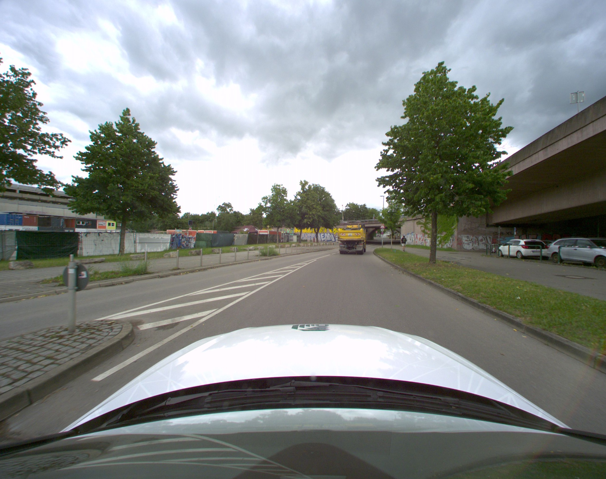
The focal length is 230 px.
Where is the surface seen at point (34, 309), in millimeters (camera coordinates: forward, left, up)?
(4884, 5880, -1510)

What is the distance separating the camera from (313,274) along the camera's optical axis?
1006 centimetres

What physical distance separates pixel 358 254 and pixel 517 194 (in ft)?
52.3

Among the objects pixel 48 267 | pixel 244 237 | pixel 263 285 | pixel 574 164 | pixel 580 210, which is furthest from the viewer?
pixel 244 237

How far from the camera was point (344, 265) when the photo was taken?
44.8 feet

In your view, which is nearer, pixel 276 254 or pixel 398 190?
pixel 398 190

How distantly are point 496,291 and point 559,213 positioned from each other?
71.8 feet

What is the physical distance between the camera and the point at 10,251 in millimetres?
13603

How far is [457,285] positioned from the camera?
645 cm

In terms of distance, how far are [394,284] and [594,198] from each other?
58.3 ft

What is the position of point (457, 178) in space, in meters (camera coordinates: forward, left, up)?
(9.21, -6.09, 2.41)

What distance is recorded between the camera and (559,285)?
6.61 metres

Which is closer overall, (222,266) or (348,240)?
(222,266)

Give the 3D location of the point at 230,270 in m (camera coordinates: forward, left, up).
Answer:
(11.29, 3.82, -1.59)

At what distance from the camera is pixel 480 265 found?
1227 cm

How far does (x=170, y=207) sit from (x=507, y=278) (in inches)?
768

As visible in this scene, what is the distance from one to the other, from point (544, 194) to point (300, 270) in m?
22.3

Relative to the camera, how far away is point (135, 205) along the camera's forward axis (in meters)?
15.0

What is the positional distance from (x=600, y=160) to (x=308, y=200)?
35.2 metres

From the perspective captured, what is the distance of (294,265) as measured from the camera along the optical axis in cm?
1386

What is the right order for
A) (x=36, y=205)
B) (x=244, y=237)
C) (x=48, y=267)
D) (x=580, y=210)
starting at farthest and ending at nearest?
(x=36, y=205), (x=244, y=237), (x=580, y=210), (x=48, y=267)

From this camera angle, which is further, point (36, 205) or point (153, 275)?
point (36, 205)

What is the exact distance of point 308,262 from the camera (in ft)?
49.9
